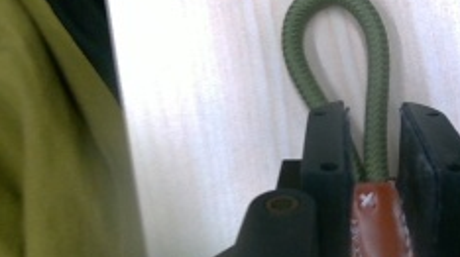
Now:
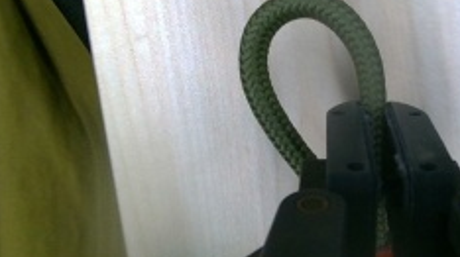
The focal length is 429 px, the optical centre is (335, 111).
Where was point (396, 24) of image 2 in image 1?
[400, 40]
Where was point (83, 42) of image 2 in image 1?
[109, 87]
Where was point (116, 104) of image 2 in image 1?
[142, 133]
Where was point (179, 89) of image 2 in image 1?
[201, 114]
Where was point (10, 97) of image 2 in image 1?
[42, 139]
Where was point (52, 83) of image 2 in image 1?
[79, 126]
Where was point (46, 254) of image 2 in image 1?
out of view
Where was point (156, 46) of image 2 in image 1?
[179, 76]
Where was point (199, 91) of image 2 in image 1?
[219, 115]
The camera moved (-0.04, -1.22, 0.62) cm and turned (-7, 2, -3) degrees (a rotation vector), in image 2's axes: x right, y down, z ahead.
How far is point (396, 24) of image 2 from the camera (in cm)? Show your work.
Match in image 1: (400, 40)
Lens distortion: small
Corrected for the turn = (400, 40) rotated by (7, -2, 3) degrees = (391, -11)
Parallax in y = -11 - 24 = -35 px
Pixels from centre = -11 - 111 = -122 px
Depth = (focal length * move down - pixels from centre * move ahead) / parallax = (429 * (-1.22) - (-122) * 0.62) / (-35) = (-523.38 - (-75.64)) / (-35) = -447.74 / (-35) = 12.8 cm
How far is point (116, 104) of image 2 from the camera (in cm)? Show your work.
Match in image 1: (142, 133)
Lens distortion: small
Corrected for the turn = (142, 133) rotated by (7, -2, 3) degrees = (124, 70)
Parallax in y = 70 - 104 = -34 px
Pixels from centre = 70 - 111 = -41 px
Depth = (focal length * move down - pixels from centre * move ahead) / parallax = (429 * (-1.22) - (-41) * 0.62) / (-34) = (-523.38 - (-25.42)) / (-34) = -497.96 / (-34) = 14.6 cm
